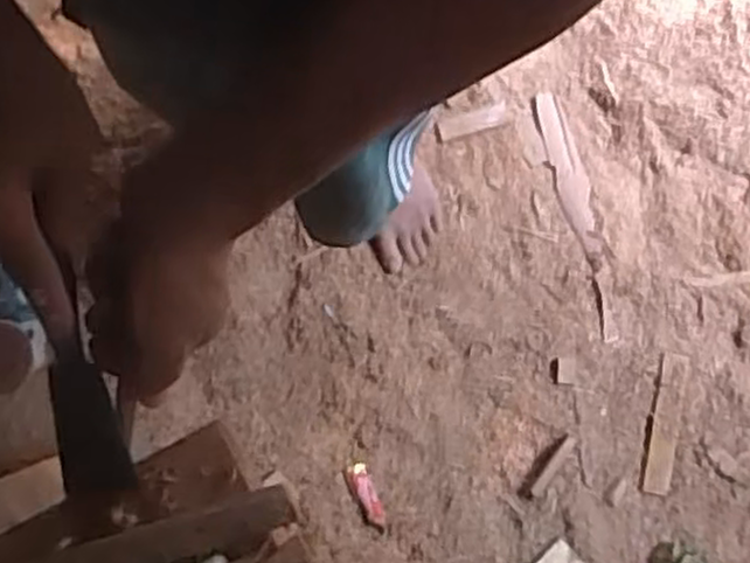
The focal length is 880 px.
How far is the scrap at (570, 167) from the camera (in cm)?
129.5
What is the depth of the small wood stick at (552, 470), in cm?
114.4
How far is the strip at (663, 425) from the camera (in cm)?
118.5
